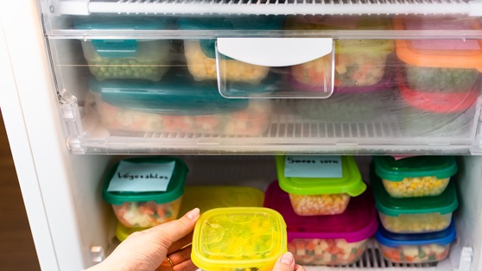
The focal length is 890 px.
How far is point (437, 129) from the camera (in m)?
0.918
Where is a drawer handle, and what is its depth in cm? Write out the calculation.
Position in the image: (275, 50)
Opposite edges: (217, 49), (332, 50)
Span in pixels = √((332 - 217)² + (50 - 49)²) = 115 px
True span ≈ 11.1 cm
Distance = focal length · true span / span in pixels = 890 · 11.1 / 115 = 85.9 cm
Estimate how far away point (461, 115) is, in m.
0.911
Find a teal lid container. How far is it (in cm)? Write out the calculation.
Position in the image: (149, 196)
Opposite edges: (102, 192), (187, 173)
Span in pixels = √((187 - 102)² + (192 - 173)²) = 87 px
True span ≈ 9.6 cm
Distance = focal length · true span / span in pixels = 890 · 9.6 / 87 = 98.2 cm
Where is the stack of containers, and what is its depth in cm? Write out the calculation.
Position in the image: (440, 74)
Opposite edges: (433, 130), (447, 17)
Span in pixels = √((447 - 433)² + (130 - 17)²) = 114 px
True span ≈ 11.4 cm
Distance = focal length · true span / span in pixels = 890 · 11.4 / 114 = 89.0 cm
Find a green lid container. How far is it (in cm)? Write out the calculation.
Position in the image: (323, 184)
Opposite edges: (278, 179), (365, 184)
Span in pixels = √((365 - 278)² + (184 - 179)²) = 87 px
True span ≈ 9.5 cm
Distance = focal length · true span / span in pixels = 890 · 9.5 / 87 = 97.2 cm
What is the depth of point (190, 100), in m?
0.908
